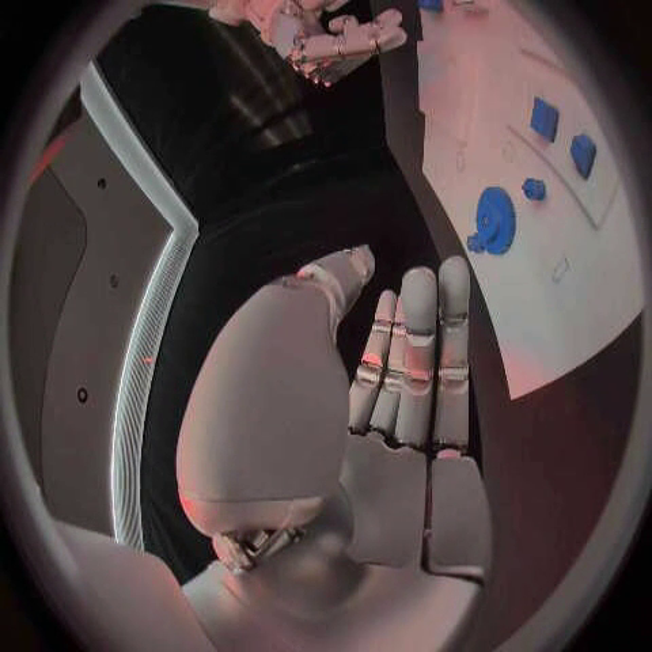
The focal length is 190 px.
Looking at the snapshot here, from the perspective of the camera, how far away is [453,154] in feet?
0.64

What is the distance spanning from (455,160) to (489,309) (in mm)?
181

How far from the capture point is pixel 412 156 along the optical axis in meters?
0.38

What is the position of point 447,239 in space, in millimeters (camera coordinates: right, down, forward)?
(235, -138, 306)

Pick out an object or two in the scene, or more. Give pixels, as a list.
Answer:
- gear [492,219]
- blocks [544,118]

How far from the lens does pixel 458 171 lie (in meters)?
0.20

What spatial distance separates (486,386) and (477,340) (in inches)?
2.45

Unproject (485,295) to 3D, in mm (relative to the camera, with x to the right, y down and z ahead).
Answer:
(215, -35, 198)

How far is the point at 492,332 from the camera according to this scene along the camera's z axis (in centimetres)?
19.7

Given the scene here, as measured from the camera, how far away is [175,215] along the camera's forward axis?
1192 millimetres

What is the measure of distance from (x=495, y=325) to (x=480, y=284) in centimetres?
5.3

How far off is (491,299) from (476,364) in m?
0.11

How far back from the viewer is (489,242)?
6.00 inches

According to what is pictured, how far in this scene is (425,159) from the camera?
30.3 cm

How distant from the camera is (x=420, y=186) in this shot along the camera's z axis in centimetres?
38.8
